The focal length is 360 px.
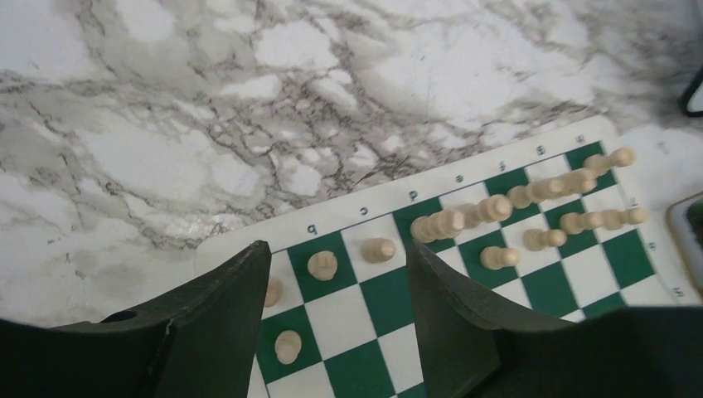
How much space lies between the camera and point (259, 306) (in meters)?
0.126

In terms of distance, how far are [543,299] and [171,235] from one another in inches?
10.01

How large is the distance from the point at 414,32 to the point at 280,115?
0.405 ft

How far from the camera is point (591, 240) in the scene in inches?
10.58

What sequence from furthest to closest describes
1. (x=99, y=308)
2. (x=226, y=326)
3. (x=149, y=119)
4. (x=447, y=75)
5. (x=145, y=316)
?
(x=447, y=75) > (x=149, y=119) > (x=99, y=308) > (x=226, y=326) > (x=145, y=316)

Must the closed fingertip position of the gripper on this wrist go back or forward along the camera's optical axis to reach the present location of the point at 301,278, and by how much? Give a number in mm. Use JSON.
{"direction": "forward", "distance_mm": 79}

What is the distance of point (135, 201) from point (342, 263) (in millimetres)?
135

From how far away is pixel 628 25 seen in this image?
314 millimetres

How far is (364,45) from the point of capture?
266 millimetres

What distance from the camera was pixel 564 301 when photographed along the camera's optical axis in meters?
0.256

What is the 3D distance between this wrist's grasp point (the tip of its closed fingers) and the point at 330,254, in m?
0.073

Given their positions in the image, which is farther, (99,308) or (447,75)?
(447,75)

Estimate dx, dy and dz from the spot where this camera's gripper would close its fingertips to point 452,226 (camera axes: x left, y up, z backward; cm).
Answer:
(-6.0, 0.6, -4.6)

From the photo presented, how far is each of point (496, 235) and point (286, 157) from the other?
0.157 m

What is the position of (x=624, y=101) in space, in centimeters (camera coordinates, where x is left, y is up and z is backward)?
(-22.6, 8.5, -29.8)

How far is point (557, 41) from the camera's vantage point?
29.8cm

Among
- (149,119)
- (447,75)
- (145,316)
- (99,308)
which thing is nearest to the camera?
(145,316)

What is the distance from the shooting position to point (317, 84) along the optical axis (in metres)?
0.254

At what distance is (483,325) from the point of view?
0.211 ft

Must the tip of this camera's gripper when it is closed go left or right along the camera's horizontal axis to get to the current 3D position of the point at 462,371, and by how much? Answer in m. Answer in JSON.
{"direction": "right", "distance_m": 0.029}

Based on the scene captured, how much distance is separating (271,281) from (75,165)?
0.140 m

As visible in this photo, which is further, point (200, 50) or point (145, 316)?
point (200, 50)

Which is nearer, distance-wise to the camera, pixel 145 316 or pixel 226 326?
pixel 145 316

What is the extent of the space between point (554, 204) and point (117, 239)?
299 millimetres

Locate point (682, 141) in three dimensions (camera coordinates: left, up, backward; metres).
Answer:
(-0.277, 0.052, -0.301)

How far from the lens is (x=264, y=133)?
0.242m

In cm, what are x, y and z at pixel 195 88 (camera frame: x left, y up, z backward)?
(10.7, 7.7, -23.9)
